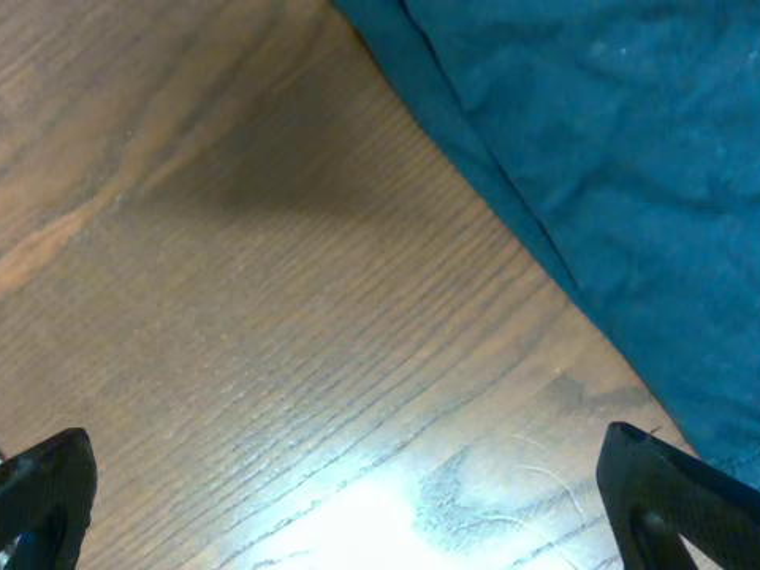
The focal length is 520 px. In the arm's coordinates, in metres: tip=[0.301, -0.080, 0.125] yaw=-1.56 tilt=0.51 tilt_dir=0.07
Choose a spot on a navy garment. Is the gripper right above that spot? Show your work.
Navy garment: at (640, 119)
Spot straight below the gripper: (352, 384)
Error right in the picture: about 0.128 m
Error up in the picture: about 0.120 m
Picture right, in the arm's axes = (cos(yaw), sin(yaw)) = (cos(-1.56), sin(-1.56)) = (0.011, -1.000)
Picture up, in the arm's axes = (-sin(yaw), cos(yaw)) = (1.000, 0.011)
Move = error right * picture right + error up * picture up = 0.128 * (0.011, -1.000) + 0.120 * (1.000, 0.011) = (0.121, -0.127) m
Goal = tip + move = (0.301, -0.080) + (0.121, -0.127) = (0.422, -0.207) m
Length of the move = sqrt(0.121^2 + (-0.127)^2) = 0.175 m
Lined up (within 0.02 m)? 0.175 >= 0.02, so no
